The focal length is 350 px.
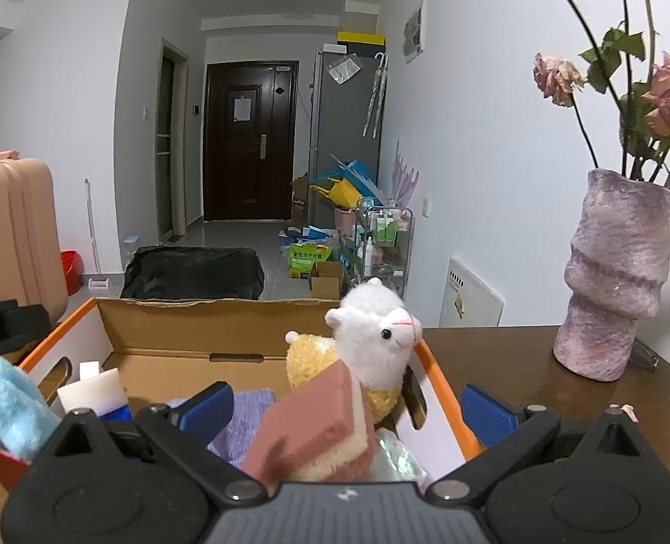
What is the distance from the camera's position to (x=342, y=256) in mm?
2426

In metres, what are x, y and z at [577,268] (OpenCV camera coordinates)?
(0.274, -0.009, 0.336)

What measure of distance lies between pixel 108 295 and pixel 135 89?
5.345ft

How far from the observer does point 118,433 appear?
72 mm

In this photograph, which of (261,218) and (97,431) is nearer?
(97,431)

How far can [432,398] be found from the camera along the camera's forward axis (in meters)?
0.23

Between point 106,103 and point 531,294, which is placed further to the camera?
point 106,103

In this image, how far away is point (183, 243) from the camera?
11.399ft

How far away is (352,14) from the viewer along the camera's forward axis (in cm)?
281.9

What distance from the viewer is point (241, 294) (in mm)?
1055

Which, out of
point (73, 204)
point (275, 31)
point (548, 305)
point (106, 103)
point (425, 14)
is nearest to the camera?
point (548, 305)

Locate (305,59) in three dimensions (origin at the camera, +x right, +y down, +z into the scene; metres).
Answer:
(-0.385, -2.682, 3.886)

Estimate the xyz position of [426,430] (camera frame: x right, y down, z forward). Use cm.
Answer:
(6.2, 10.7, 21.8)

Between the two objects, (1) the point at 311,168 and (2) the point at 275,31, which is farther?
(2) the point at 275,31

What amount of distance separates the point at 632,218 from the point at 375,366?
0.30m

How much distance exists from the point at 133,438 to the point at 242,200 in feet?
15.32

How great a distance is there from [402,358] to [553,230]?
69.6cm

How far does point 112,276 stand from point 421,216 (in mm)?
2271

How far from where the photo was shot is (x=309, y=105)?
4.14m

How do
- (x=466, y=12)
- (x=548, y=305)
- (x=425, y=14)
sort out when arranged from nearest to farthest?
(x=548, y=305)
(x=466, y=12)
(x=425, y=14)

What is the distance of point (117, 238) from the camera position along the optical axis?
2.29 m

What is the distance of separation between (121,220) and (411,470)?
2.79 meters

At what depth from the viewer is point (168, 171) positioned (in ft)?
11.19
